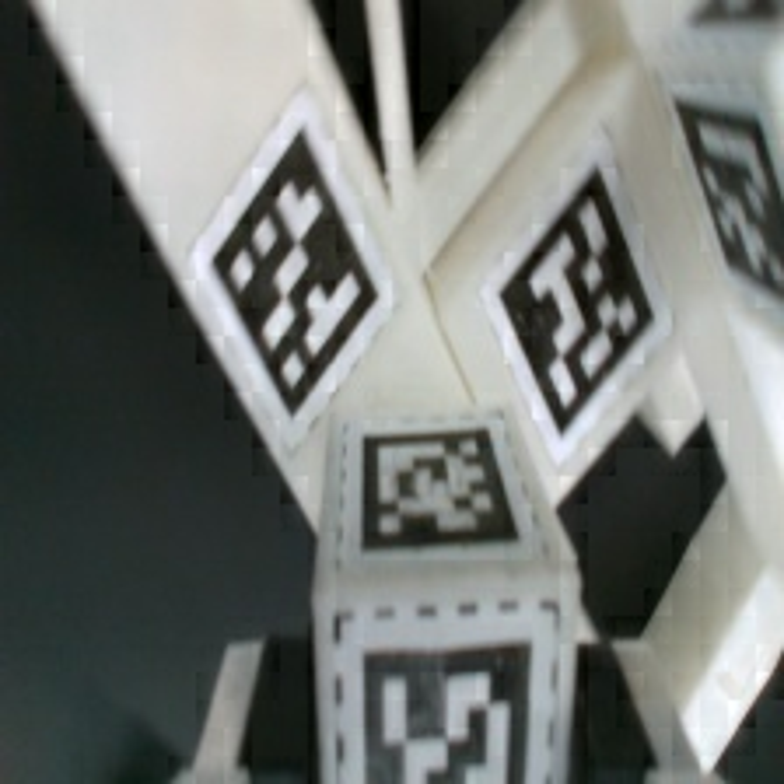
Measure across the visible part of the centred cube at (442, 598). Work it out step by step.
Real size ~ 2.9 cm
Opposite edges: (316, 598), (575, 598)
Size in the image = 575 - 316 = 259 px
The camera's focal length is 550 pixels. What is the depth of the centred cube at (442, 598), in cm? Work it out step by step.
Distance from the camera = focal length * real size / size in the image = 550 * 2.9 / 259 = 6.2 cm
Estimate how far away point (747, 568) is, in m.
0.201
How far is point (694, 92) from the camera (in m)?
0.083
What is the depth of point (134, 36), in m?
0.087
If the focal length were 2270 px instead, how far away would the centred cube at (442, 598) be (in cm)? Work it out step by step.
Distance from the camera = focal length * real size / size in the image = 2270 * 2.9 / 259 = 25.4 cm
